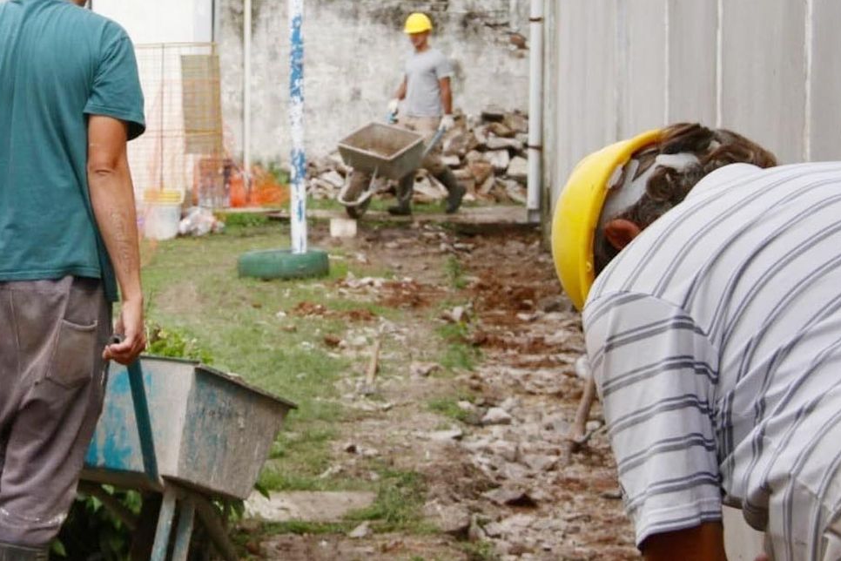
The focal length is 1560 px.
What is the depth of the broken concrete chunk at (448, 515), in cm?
588.3
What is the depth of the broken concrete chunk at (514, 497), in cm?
627.3
